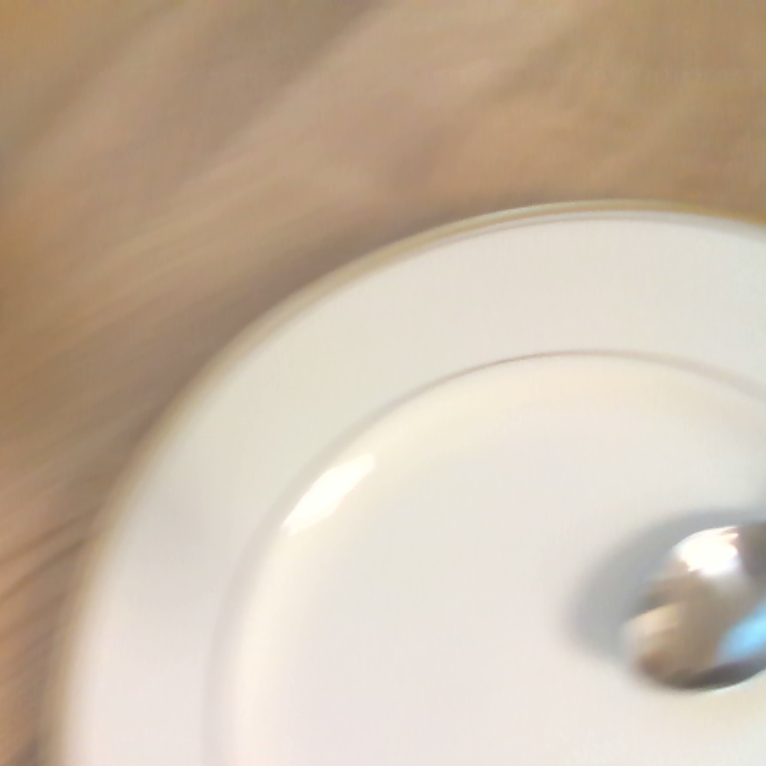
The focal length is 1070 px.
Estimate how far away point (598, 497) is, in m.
0.282
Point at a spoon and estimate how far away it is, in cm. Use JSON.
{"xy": [717, 619], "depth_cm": 26.2}
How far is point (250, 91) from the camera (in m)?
0.371
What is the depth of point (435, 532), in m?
0.289
